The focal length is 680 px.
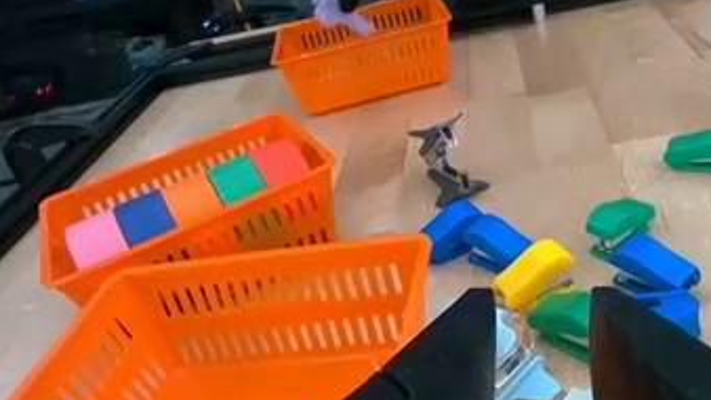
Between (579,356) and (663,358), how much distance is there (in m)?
0.228

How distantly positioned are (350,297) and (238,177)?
117mm

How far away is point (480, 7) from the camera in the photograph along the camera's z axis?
704mm

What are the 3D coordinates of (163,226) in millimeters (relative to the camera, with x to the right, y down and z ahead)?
(-97, 14, 375)

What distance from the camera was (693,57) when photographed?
0.516 metres

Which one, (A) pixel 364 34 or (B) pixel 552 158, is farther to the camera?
(A) pixel 364 34

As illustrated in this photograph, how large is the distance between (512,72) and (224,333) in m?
0.366

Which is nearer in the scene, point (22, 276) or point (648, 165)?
point (648, 165)

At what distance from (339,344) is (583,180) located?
0.615ft

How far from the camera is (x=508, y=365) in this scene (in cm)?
28.8

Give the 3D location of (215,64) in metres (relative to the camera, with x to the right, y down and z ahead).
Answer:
(-0.150, -0.151, 0.792)

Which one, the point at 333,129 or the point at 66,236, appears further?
the point at 333,129

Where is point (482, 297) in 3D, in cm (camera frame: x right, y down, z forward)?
(1.9, 1.4, 9.8)

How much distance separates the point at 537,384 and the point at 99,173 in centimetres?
46.8

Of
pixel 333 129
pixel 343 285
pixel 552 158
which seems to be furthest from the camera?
pixel 333 129

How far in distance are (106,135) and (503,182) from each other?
41.4 cm

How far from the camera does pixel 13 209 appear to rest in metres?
0.576

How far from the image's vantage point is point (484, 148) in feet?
1.576

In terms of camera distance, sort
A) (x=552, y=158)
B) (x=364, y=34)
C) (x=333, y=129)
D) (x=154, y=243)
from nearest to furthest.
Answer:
(x=154, y=243) → (x=552, y=158) → (x=333, y=129) → (x=364, y=34)

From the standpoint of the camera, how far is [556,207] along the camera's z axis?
391mm

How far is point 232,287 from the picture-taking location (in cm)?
32.6

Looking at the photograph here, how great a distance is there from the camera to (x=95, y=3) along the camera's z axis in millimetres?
2255

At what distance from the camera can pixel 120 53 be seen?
2.836m
